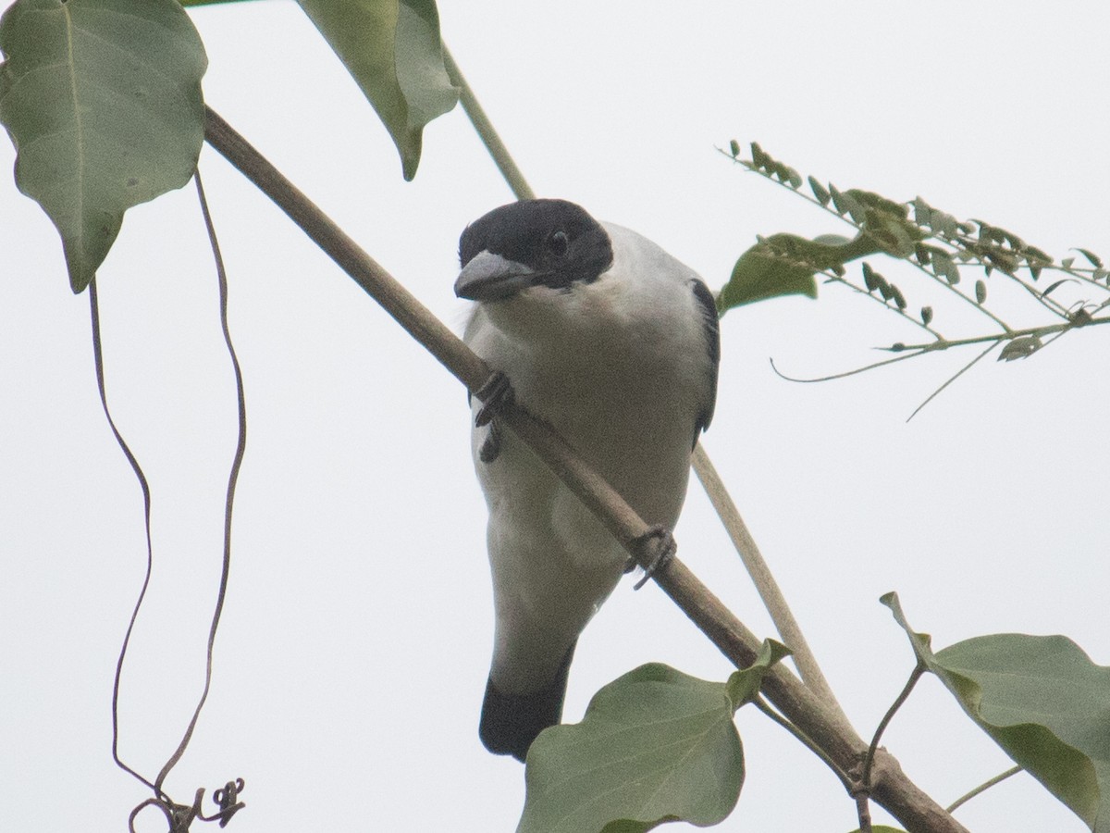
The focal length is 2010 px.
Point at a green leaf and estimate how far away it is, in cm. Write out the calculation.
Position in the image: (783, 267)
Opposite edges: (717, 296), (854, 241)
Span in pixels = √((854 - 717)² + (296 - 241)²) = 148 px
True span ≈ 4.1 cm
Depth = focal length · true span / span in pixels = 2010 · 4.1 / 148 = 55.7 cm
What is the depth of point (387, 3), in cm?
43.8
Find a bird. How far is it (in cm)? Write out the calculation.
Position in the image: (600, 399)
Opposite edges: (521, 759), (596, 221)
Span in pixels = √((596 - 521)² + (759 - 221)²) = 543 px
True span ≈ 17.5 cm
Depth = focal length · true span / span in pixels = 2010 · 17.5 / 543 = 64.8 cm
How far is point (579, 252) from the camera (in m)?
0.62
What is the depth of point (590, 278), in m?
0.62
